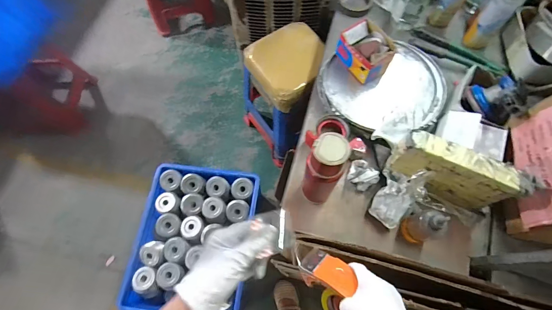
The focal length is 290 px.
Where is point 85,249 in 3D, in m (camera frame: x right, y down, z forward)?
(-0.906, 0.450, 1.379)

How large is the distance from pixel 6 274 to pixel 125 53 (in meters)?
1.51

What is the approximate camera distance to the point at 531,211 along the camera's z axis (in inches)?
22.81

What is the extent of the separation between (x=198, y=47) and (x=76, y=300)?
157.3 cm

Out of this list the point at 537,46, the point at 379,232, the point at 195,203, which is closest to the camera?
the point at 379,232

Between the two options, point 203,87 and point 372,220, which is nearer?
point 372,220

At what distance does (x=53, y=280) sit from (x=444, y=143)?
171.2cm

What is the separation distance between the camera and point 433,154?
55.7 centimetres

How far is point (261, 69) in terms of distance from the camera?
3.699 ft

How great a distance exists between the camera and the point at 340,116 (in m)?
0.74

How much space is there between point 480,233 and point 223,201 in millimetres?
835

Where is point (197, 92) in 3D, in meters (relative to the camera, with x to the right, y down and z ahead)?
(-0.475, -0.379, 1.759)

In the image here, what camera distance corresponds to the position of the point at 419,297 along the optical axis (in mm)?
635

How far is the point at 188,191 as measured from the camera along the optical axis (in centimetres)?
115.4

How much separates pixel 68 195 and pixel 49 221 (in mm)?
136

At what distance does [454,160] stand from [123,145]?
4.709ft

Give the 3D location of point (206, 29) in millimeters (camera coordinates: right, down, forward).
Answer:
(-502, -906, 2097)

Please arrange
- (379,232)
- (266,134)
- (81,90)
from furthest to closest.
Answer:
(81,90) → (266,134) → (379,232)

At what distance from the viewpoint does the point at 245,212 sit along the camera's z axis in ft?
3.68

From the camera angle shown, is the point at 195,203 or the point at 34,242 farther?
the point at 34,242

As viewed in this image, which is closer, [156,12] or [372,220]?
[372,220]

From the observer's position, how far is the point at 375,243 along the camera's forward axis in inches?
26.53

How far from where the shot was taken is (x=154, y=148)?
152.0cm
